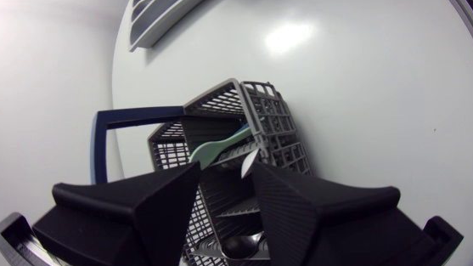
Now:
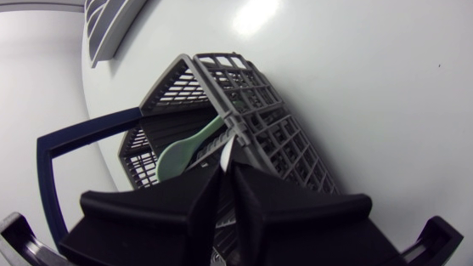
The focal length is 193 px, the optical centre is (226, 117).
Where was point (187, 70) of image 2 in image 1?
[232, 90]
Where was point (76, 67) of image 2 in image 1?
[107, 42]
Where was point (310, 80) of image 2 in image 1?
[322, 117]
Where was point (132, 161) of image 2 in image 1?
[159, 147]
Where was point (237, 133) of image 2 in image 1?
[261, 148]
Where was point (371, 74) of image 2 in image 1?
[373, 124]
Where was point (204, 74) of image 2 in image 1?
[246, 97]
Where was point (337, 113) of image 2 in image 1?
[337, 150]
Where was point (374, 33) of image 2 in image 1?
[385, 91]
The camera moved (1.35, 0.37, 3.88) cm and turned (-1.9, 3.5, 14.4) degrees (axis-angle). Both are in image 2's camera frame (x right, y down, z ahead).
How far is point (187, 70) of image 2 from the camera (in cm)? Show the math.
In image 1: (232, 90)
Lens distortion: small
With the camera's turn undone = (232, 90) rotated by (1.9, -3.5, -14.4) degrees = (213, 84)
Shift in x = 213 - 187 = 26 px
Pixels from centre = 213 - 226 = -13 px
Depth = (focal length * move right - pixels from centre * move ahead) / shift = (193 * 1.35 - (-13) * 3.88) / 26 = (260.55 - (-50.44)) / 26 = 310.99 / 26 = 12.0 cm
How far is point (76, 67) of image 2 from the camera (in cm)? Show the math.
In image 1: (107, 42)
Lens distortion: too large to triangulate
Depth by eye: about 63.9 cm
